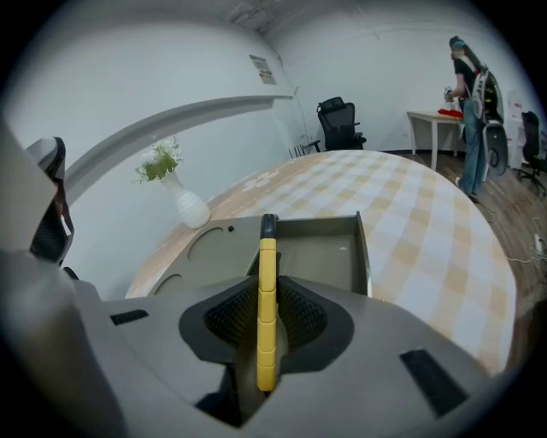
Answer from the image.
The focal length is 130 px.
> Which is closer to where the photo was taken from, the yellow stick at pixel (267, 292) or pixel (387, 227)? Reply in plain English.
The closer one is the yellow stick at pixel (267, 292).
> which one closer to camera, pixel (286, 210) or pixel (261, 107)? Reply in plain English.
The closer one is pixel (286, 210).
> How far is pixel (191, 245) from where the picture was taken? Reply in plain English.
222 mm or so.
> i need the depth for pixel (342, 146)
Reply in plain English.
It's roughly 1518 mm from the lens.
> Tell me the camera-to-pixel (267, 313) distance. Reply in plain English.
Pixel (267, 313) sits about 79 mm away.
